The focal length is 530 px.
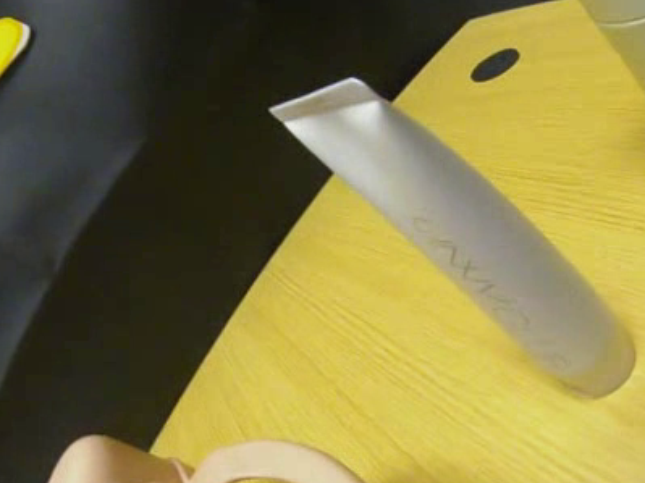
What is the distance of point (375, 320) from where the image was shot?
1.001 ft

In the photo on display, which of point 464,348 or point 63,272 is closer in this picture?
point 464,348

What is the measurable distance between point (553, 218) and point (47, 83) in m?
0.41

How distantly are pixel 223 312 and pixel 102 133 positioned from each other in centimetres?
21.7

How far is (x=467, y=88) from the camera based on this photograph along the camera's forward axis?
0.42 metres

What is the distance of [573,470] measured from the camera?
0.494 feet

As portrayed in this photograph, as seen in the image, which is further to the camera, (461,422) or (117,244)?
(117,244)

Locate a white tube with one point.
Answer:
[469,249]

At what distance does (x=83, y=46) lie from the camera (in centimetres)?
38.5

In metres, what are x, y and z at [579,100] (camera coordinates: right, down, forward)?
(0.161, -0.116, 0.300)

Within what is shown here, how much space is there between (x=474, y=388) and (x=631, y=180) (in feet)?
0.47

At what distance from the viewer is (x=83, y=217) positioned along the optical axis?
406 mm

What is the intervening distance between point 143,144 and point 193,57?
98 millimetres

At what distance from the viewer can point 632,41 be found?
0.518 feet

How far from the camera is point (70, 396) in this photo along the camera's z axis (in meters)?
0.41

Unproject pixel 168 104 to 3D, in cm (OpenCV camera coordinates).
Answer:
(-13.3, -14.2, 42.2)

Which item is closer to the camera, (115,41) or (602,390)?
(602,390)

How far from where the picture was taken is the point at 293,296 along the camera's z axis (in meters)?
0.40
